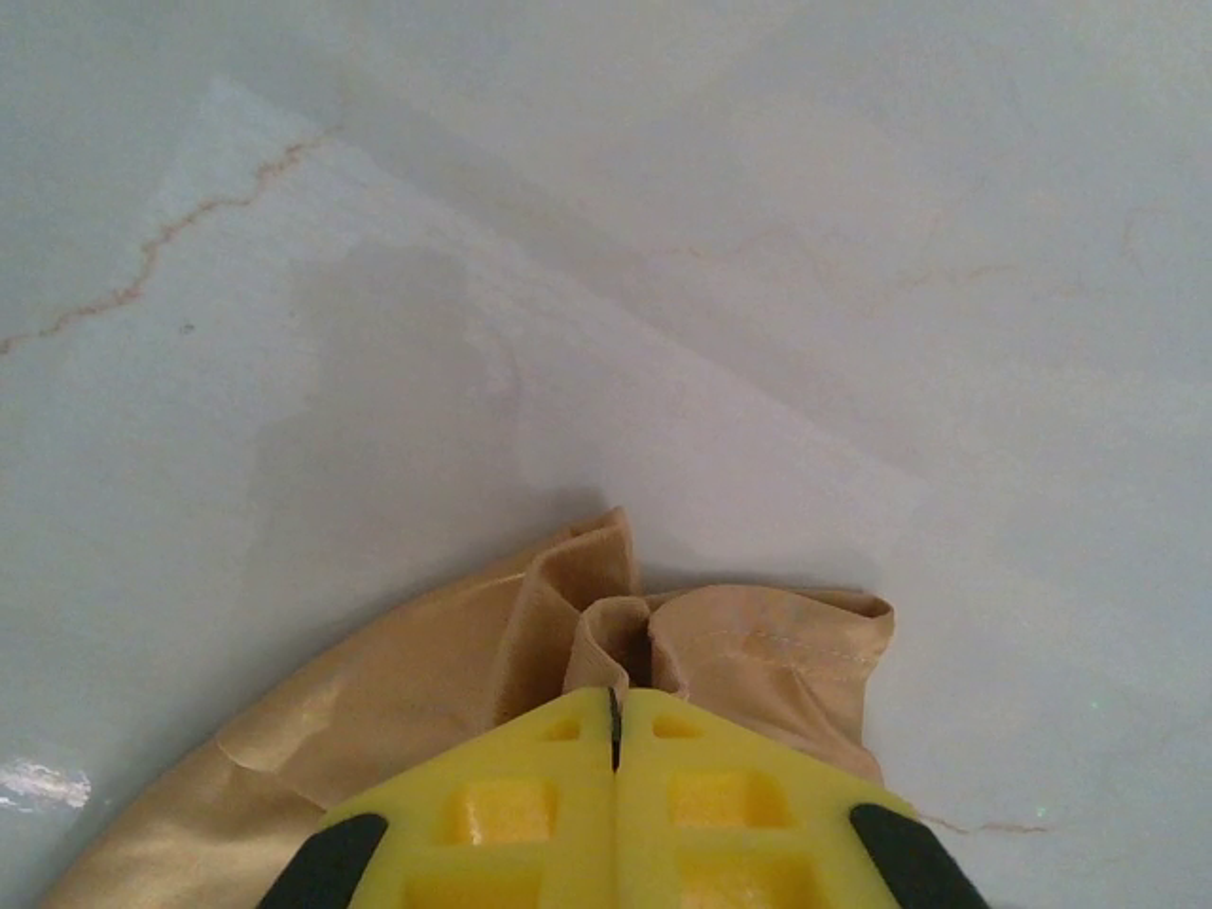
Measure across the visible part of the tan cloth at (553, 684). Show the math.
Real span ≈ 16.0 cm
Edges: (185, 760), (890, 616)
Apparent span = √((890 − 185)² + (760 − 616)²) = 720 px
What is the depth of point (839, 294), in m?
0.171
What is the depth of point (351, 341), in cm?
14.4
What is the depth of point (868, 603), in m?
0.186
